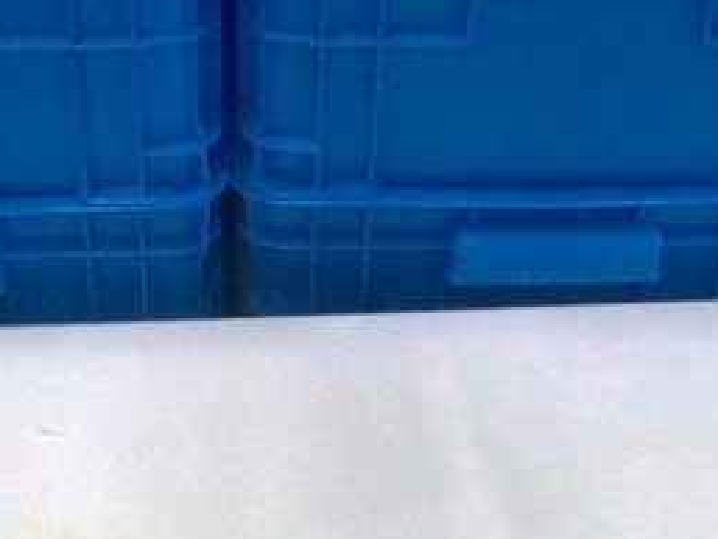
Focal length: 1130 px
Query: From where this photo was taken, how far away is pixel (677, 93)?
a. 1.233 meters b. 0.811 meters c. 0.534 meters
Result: c
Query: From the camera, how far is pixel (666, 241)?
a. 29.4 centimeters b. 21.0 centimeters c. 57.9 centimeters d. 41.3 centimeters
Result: c
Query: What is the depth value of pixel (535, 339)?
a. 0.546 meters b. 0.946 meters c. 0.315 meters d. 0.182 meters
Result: a
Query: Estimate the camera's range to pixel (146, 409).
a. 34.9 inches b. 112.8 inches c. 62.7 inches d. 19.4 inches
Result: d
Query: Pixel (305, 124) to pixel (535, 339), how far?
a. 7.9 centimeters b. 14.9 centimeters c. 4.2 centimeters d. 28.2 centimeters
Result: b
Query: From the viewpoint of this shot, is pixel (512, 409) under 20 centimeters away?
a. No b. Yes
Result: a
